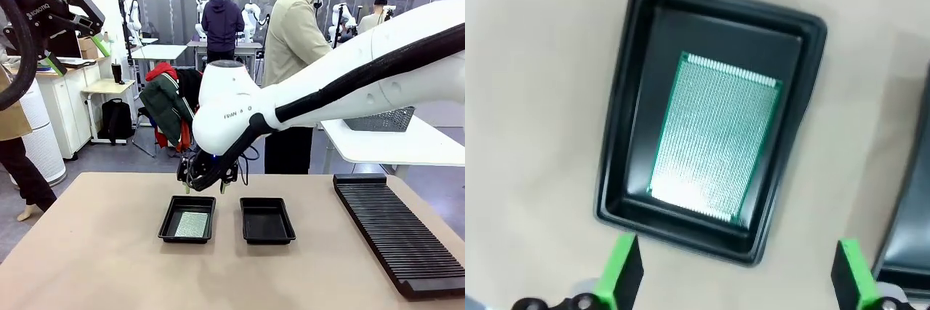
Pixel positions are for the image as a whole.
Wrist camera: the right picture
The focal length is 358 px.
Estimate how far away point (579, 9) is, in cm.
27.0
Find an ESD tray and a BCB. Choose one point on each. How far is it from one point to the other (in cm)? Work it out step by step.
ESD tray: pixel (617, 110), depth: about 25.4 cm
BCB: pixel (713, 139), depth: about 27.7 cm
Gap across the image: about 7.3 cm
Depth gap = 27.7 - 25.4 = 2.3 cm
Distance = sqrt(gap across the image^2 + depth gap^2) = sqrt(7.3^2 + 2.3^2) = 7.7 cm
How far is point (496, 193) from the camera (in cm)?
32.5
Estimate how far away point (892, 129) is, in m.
0.256
